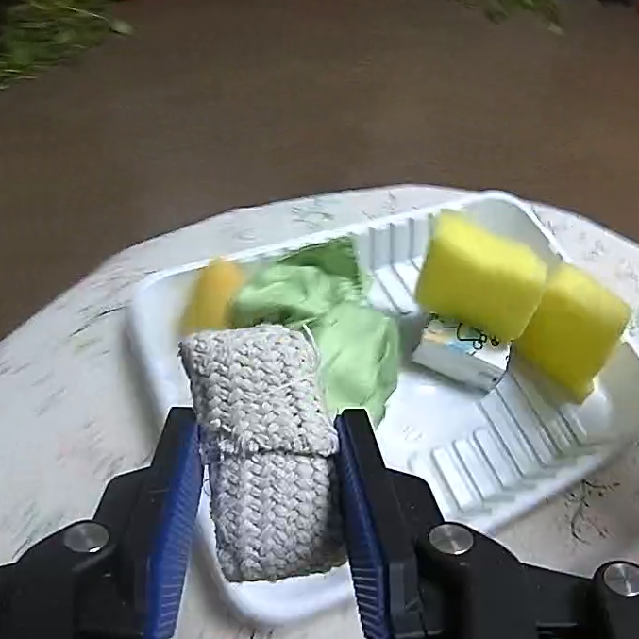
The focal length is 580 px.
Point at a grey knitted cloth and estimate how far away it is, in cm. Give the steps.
Position in the image: (266, 428)
Edge pixels: (207, 461), (336, 438)
Size in pixels = sqrt((336 - 207)**2 + (461 - 438)**2) = 131 px
True size ~ 2.6 cm
Depth = focal length * true size / size in pixels = 580 * 2.6 / 131 = 11.5 cm
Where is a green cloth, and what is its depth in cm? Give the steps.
Position in the image: (313, 288)
Edge pixels: (271, 264), (397, 376)
Size in pixels = sqrt((397 - 271)**2 + (376 - 264)**2) = 169 px
True size ~ 8.6 cm
Depth = focal length * true size / size in pixels = 580 * 8.6 / 169 = 29.5 cm
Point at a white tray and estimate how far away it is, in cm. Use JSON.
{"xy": [492, 454], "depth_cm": 29.1}
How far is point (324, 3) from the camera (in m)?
1.67
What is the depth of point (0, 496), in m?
0.26
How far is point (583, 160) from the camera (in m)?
1.26
